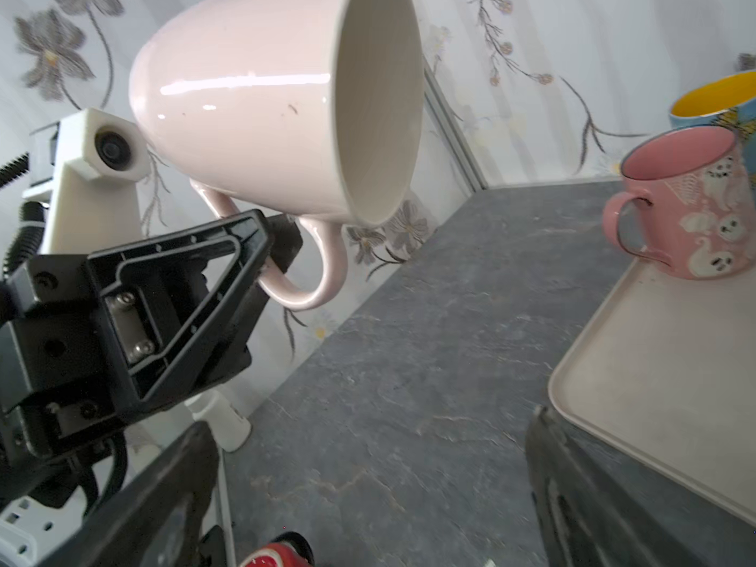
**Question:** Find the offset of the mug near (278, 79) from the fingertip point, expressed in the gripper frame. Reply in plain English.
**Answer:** 0.024 meters left, 0.078 meters up and 0.047 meters forward to get there.

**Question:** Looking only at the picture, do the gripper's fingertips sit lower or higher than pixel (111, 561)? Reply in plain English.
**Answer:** In the picture, the gripper's fingertips appear higher than pixel (111, 561).

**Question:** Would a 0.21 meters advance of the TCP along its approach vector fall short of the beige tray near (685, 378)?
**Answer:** No

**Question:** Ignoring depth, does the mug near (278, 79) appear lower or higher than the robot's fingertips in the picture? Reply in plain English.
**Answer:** In the picture, the mug near (278, 79) appears higher than the robot's fingertips.

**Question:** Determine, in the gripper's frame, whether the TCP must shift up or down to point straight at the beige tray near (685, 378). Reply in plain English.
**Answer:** In the gripper's own frame, pointing straight at the beige tray near (685, 378) requires the gripper to move down.

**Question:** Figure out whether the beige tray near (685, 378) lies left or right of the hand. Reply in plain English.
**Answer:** Confirmed: right.

